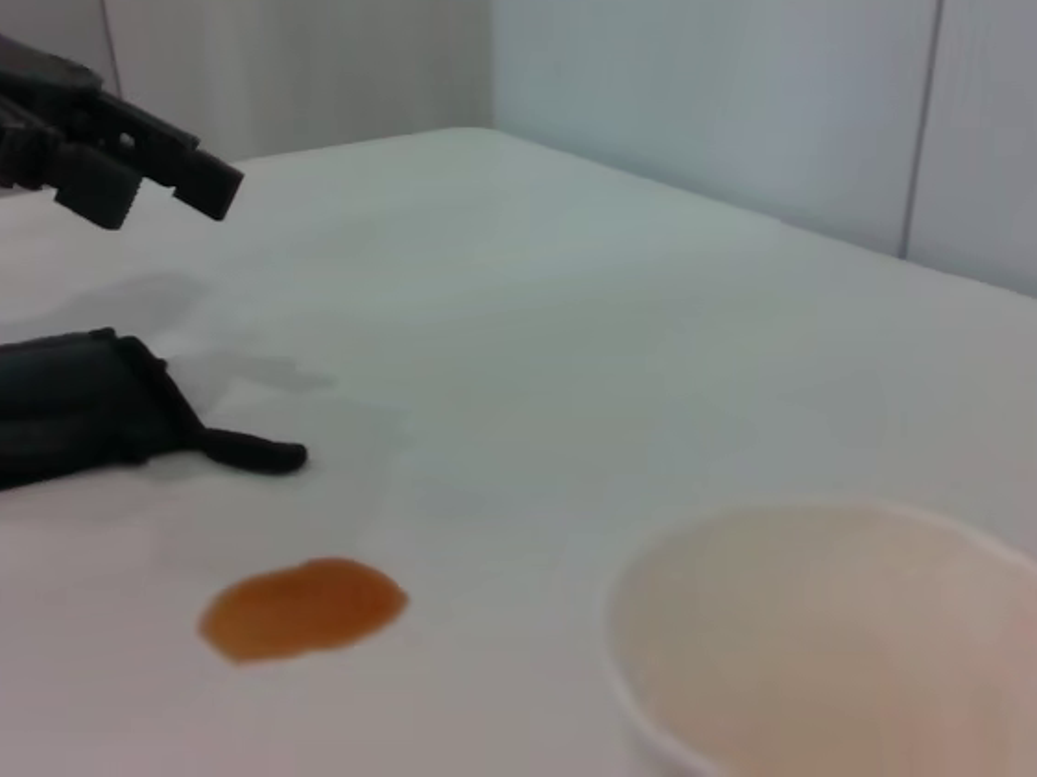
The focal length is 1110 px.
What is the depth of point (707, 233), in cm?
58.5
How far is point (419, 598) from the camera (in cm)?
29.9
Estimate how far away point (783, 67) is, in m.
0.585
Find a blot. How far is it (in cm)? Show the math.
Location: (325, 602)
Endpoints: (205, 638), (395, 584)
Size in the image = sqrt((395 - 205)**2 + (638 - 584)**2) = 198 px
True size ~ 5.0 cm
Distance from the camera = focal length * true size / size in the image = 1110 * 5.0 / 198 = 28.0 cm
